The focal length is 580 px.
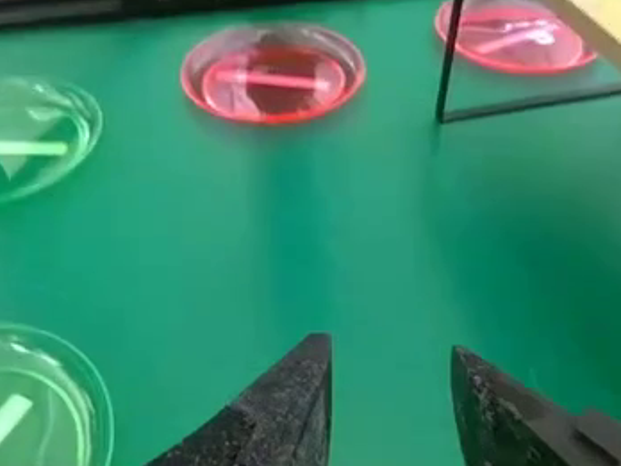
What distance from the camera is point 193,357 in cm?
30.5

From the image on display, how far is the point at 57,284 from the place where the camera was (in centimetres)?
34.2

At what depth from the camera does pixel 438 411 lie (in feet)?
0.92

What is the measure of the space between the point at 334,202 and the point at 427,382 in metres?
0.14

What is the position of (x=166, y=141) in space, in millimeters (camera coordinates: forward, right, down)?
(437, -107, -67)

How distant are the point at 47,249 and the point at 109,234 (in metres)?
0.04

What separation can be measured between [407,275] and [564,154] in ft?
0.56

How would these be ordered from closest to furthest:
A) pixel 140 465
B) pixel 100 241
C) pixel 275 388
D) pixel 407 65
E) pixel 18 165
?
pixel 275 388, pixel 140 465, pixel 100 241, pixel 18 165, pixel 407 65

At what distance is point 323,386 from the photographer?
86 mm

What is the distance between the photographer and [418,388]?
0.29m

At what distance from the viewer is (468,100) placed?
0.46 meters

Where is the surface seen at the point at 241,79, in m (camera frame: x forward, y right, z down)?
(0.487, -0.057, -0.127)

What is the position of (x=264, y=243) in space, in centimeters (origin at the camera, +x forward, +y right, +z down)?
(36.2, -2.8, 0.7)

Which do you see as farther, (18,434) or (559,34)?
(559,34)

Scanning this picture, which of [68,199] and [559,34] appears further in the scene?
[559,34]

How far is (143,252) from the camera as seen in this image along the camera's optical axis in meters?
0.36

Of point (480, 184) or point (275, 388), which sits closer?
point (275, 388)

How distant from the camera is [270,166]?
0.41 metres

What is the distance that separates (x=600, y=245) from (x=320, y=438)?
1.068 ft

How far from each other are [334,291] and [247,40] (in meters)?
0.29

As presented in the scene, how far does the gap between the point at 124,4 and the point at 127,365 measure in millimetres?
402

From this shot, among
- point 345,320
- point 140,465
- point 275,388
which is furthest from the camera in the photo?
point 345,320

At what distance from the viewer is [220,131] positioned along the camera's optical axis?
1.457ft
